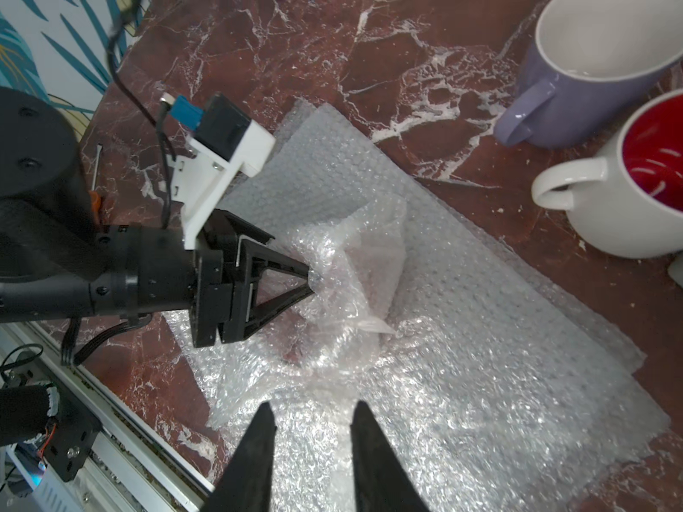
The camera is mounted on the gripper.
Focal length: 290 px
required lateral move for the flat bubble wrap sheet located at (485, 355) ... right
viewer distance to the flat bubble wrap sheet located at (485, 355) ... 24.5 centimetres
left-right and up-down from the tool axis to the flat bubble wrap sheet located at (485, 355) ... right: 14.7 centimetres / down: 9.4 centimetres
